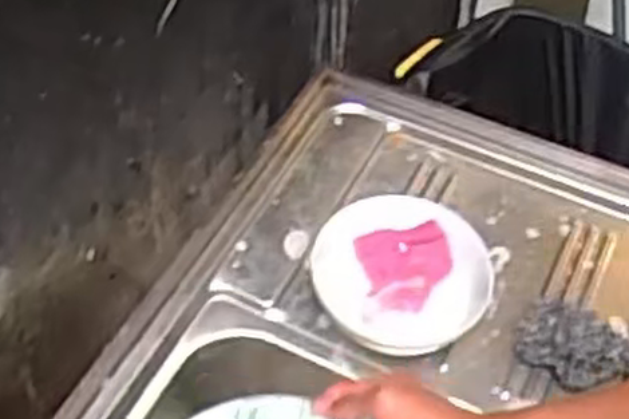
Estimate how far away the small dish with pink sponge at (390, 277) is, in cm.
84.2
